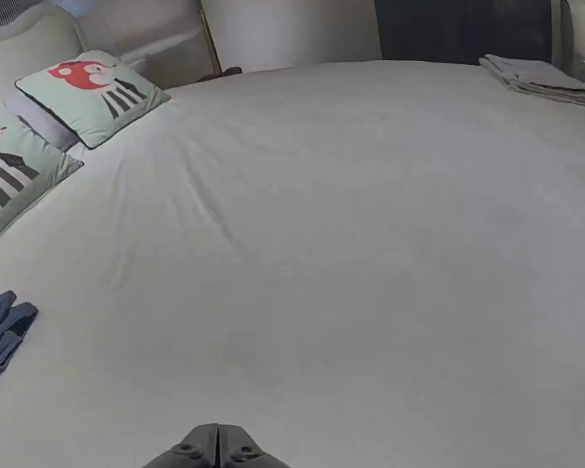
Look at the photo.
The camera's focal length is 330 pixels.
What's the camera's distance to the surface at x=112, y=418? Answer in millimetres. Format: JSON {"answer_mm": 212}
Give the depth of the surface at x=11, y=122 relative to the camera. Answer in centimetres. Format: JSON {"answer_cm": 63.8}
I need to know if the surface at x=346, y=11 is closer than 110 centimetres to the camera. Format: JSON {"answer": false}
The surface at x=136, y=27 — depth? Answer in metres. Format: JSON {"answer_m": 1.668}
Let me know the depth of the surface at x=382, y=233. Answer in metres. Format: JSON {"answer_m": 0.347}
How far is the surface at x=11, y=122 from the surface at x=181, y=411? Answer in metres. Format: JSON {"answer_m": 0.907}
